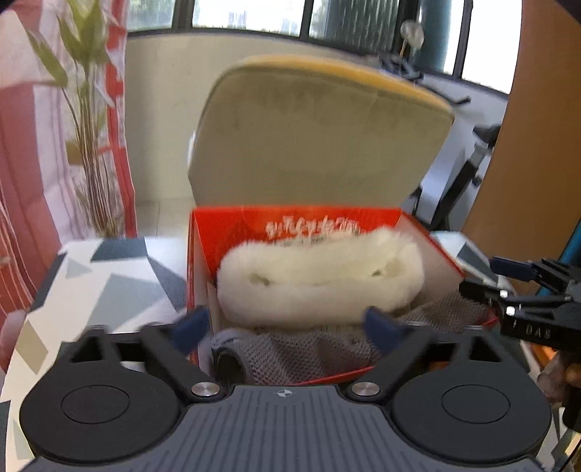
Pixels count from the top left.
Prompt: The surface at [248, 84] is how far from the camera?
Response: Roughly 280 mm.

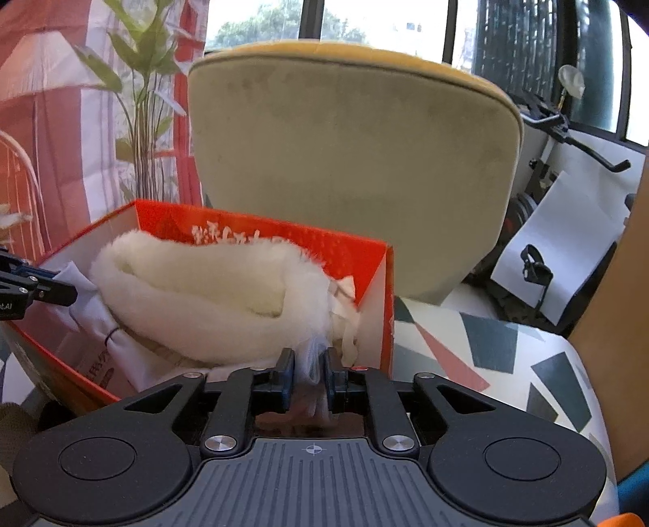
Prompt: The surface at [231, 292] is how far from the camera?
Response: Roughly 218 mm.

